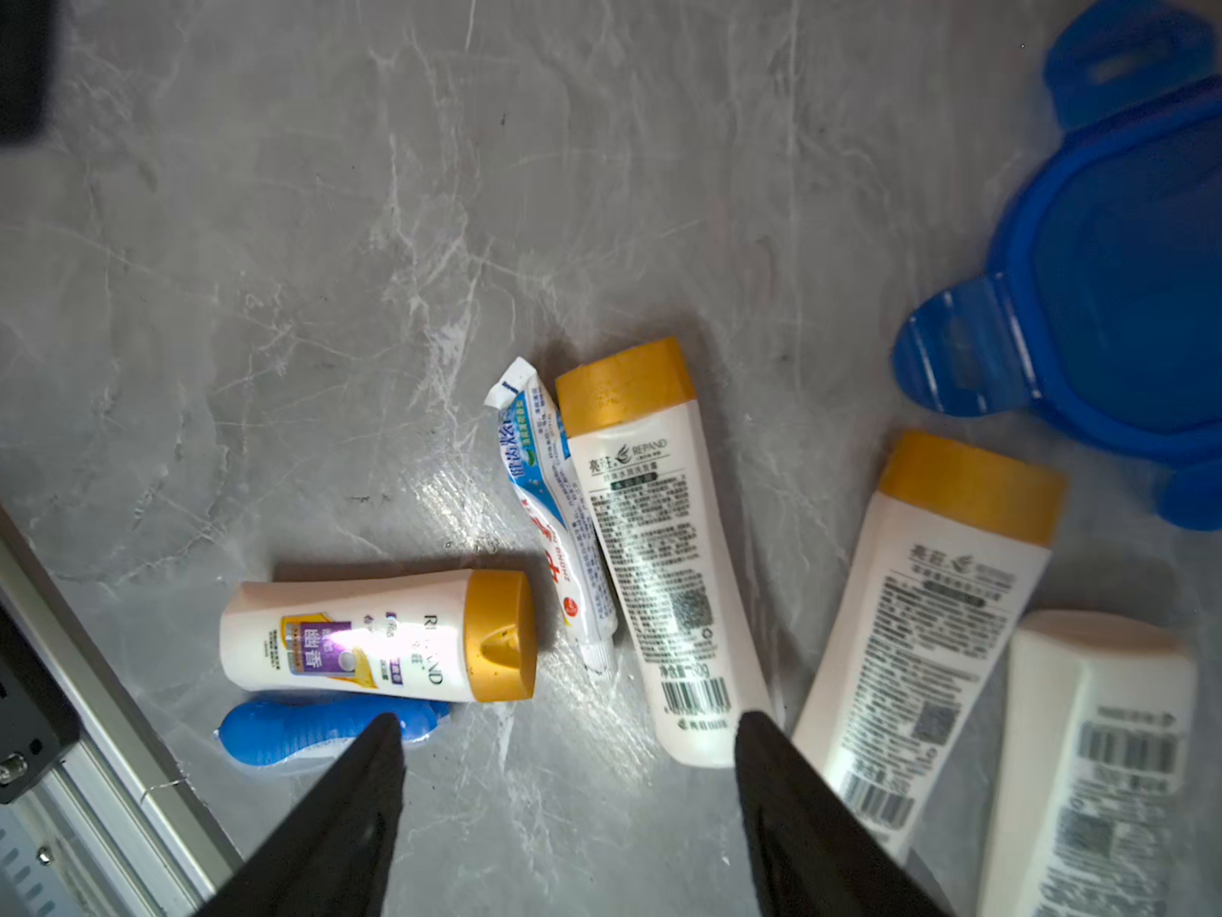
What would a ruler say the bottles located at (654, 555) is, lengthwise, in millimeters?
118 millimeters
